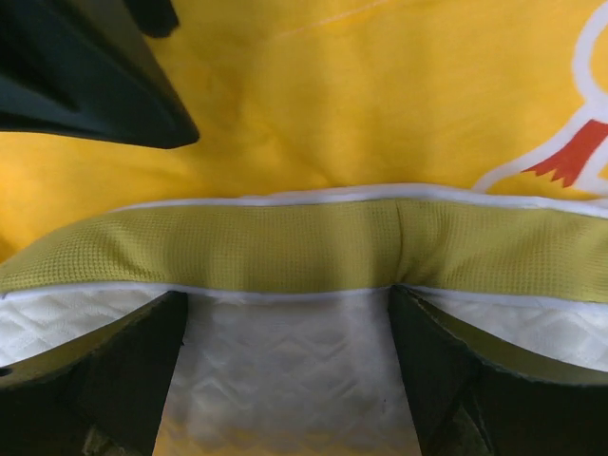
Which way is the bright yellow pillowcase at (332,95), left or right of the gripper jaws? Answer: right
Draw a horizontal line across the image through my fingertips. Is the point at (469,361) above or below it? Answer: below
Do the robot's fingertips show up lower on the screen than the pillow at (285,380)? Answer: no
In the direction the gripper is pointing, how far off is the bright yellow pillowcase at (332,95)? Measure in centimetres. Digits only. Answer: 4.9
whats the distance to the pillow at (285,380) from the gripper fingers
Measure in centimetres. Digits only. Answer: 3.3
